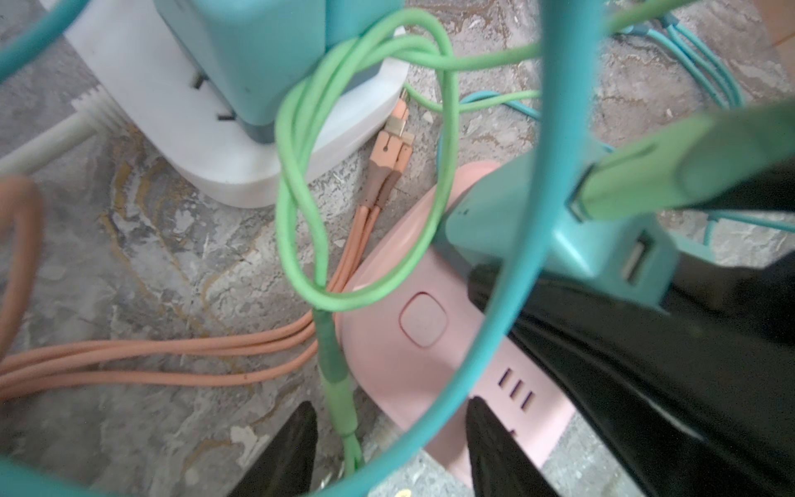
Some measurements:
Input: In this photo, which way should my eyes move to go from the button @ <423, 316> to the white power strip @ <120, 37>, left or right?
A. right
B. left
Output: B
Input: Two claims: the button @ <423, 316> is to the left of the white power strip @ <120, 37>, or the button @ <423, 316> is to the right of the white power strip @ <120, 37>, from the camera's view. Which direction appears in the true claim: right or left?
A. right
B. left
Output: A
